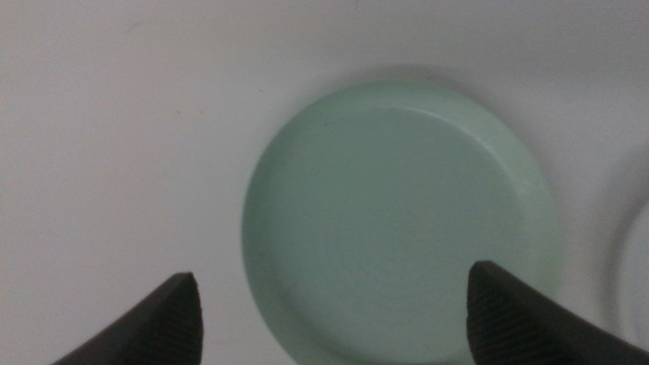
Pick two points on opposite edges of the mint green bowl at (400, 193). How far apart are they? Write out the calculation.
True span ~ 18.5 cm
Opposite edges: (242, 223), (559, 223)
Apparent span = 559 - 242 = 317 px
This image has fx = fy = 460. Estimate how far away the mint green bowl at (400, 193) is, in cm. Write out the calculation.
Depth = focal length * true span / apparent span = 460 * 18.5 / 317 = 26.8 cm
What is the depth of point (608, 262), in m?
0.282
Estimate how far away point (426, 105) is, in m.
0.287
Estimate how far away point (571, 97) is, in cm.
30.6
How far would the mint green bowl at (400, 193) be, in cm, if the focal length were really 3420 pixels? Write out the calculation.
Depth = focal length * true span / apparent span = 3420 * 18.5 / 317 = 199.6 cm
